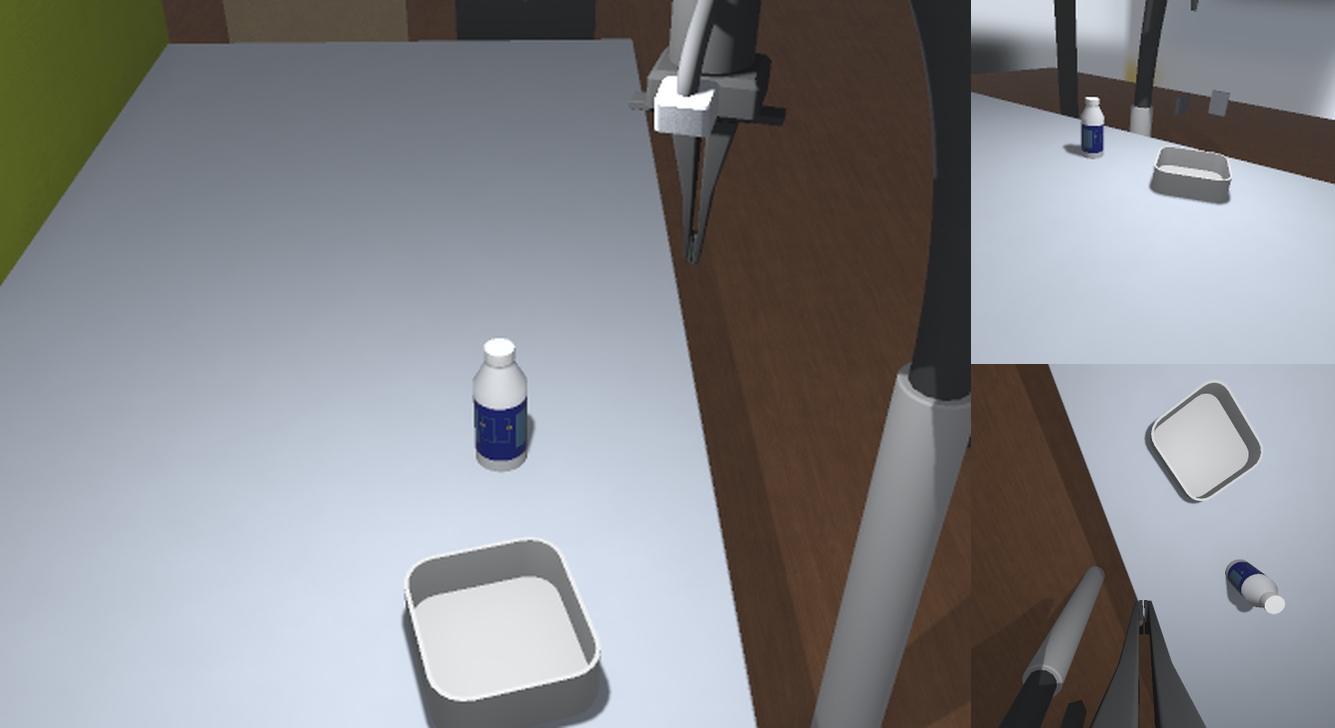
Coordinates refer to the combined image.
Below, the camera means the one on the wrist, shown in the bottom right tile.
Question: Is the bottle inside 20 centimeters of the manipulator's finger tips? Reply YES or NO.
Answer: NO

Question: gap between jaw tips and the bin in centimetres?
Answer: about 38.7 centimeters

